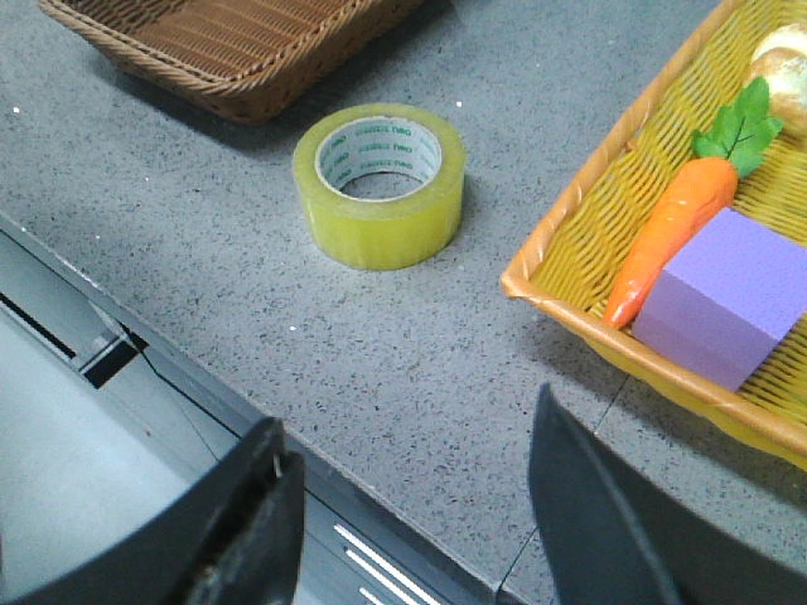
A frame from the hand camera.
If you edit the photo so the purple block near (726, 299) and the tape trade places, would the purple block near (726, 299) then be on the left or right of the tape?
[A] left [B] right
[A] left
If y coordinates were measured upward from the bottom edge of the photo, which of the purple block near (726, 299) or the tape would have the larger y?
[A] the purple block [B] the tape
[B] the tape
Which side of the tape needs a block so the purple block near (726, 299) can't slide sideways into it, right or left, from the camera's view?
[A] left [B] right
[B] right
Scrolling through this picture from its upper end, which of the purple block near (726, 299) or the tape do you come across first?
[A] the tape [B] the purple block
[A] the tape
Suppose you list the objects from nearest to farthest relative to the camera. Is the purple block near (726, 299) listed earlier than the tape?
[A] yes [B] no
[A] yes
